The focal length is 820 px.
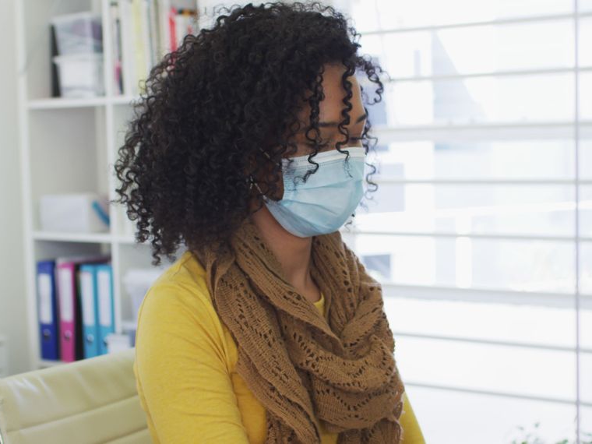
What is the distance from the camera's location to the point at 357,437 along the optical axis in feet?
4.24

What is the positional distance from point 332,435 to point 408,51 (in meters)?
1.27

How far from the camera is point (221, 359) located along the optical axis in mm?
1181

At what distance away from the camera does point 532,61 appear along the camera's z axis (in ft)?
6.69

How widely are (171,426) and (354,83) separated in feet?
1.96

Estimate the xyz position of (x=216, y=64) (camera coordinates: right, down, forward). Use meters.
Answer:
(-0.12, -0.24, 1.25)

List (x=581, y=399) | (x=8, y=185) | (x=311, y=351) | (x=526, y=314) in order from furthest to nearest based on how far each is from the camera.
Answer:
1. (x=8, y=185)
2. (x=526, y=314)
3. (x=581, y=399)
4. (x=311, y=351)

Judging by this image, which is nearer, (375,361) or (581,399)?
(375,361)

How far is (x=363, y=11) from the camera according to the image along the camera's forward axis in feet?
7.58

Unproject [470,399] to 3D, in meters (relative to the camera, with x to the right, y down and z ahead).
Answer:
(0.48, 0.48, 2.23)

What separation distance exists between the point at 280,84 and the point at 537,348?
1.17 meters

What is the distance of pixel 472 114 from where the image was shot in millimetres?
2172

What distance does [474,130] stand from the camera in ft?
7.04

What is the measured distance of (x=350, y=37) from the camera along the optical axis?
4.50 ft

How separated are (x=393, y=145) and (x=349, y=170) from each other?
41.1 inches

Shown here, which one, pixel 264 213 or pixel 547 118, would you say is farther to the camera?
pixel 547 118

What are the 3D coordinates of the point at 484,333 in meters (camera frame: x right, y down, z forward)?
(0.51, 0.30, 2.19)

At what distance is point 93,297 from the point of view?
2.78 meters

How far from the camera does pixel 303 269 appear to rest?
140cm

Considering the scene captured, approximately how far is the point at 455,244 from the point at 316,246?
2.79ft

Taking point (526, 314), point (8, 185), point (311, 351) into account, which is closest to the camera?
point (311, 351)

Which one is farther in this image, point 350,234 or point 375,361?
point 350,234

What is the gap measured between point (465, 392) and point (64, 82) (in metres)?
1.68
